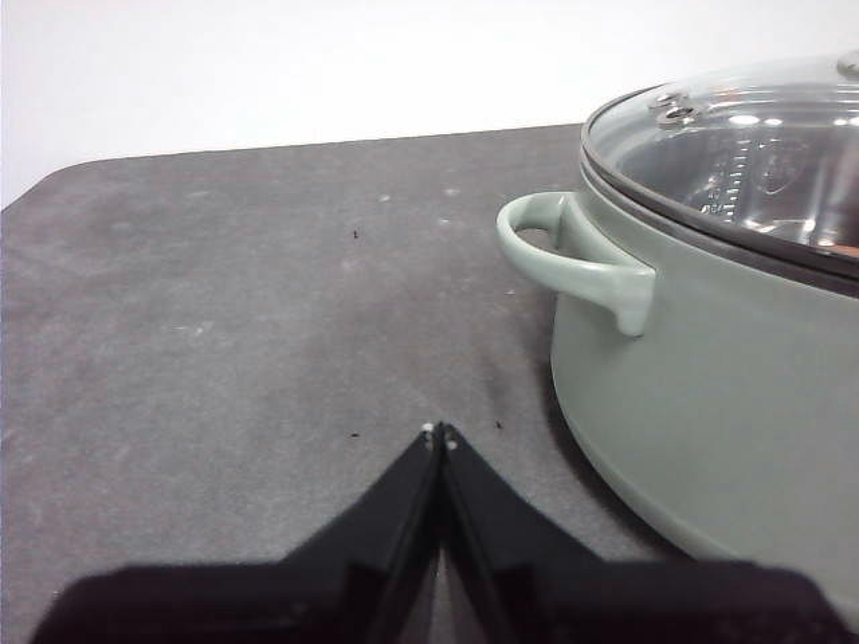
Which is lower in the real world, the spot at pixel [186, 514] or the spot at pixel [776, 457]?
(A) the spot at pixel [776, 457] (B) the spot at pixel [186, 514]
B
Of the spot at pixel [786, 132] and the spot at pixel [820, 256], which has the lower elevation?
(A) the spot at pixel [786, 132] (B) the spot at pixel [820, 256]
A
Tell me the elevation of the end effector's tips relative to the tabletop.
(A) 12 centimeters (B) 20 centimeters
A
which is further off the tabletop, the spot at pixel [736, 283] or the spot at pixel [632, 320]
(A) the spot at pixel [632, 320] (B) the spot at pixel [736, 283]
B
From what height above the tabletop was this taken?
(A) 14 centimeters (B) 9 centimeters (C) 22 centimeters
C
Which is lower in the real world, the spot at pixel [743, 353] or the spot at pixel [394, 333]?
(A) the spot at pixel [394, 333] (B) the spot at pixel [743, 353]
A
